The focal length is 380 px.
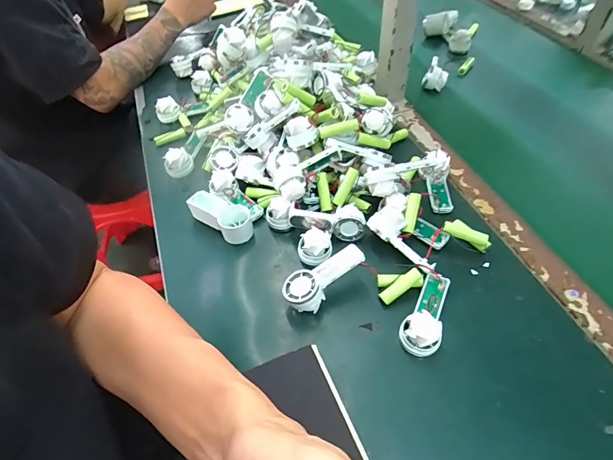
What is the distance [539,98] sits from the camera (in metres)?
0.728

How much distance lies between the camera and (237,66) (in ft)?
2.095

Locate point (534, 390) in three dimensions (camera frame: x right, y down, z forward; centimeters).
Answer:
(21.7, 15.2, 36.0)

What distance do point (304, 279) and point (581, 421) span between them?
0.931 feet

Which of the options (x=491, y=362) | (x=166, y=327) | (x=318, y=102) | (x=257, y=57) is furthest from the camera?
(x=257, y=57)

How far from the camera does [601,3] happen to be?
65.4cm

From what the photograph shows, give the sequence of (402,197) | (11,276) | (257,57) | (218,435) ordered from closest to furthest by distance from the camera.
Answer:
(218,435) → (11,276) → (402,197) → (257,57)

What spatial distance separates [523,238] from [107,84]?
2.469 feet

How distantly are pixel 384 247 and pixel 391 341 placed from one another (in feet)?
0.376

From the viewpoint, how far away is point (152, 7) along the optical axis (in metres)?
1.118

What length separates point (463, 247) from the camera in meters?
0.454

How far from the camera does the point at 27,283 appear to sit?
0.837 ft

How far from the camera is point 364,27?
3.492ft

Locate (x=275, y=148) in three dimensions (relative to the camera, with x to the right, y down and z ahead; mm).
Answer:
(-44, -115, 537)

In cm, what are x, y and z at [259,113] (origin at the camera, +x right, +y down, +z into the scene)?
(-6.7, -16.5, 53.9)

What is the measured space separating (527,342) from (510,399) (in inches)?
2.48

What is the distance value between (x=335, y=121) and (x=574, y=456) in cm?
44.1

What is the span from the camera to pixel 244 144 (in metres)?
0.555

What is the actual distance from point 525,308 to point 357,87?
0.383 metres

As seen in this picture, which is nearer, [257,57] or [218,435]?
[218,435]

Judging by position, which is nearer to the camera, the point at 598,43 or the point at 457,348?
the point at 457,348

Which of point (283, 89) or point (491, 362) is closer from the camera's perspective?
point (491, 362)

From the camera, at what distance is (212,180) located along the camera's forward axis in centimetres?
54.2
